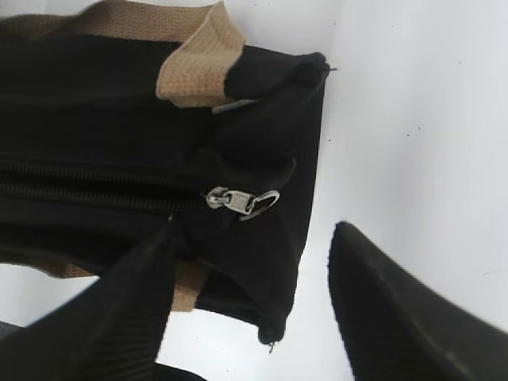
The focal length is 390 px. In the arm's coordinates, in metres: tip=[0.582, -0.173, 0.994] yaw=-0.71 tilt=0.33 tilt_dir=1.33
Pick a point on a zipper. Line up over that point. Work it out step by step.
Zipper: pixel (242, 200)
Where the gripper would land: (269, 214)
Error right in the picture ≈ -0.010 m
Error up in the picture ≈ 0.010 m
Picture right, in the arm's axes = (cos(yaw), sin(yaw)) = (cos(-0.71), sin(-0.71)) = (0.758, -0.652)
Picture up, in the arm's axes = (-sin(yaw), cos(yaw)) = (0.652, 0.758)
Move = error right × picture right + error up × picture up = -0.010 × (0.758, -0.652) + 0.010 × (0.652, 0.758) = (-0.001, 0.014) m
New position = tip + move = (0.582, -0.173) + (-0.001, 0.014) = (0.581, -0.159) m
Length of the move = √((-0.001)² + 0.014²) = 0.014 m
Lined up before the move (within 0.02 m)? 0.014 < 0.02, so yes
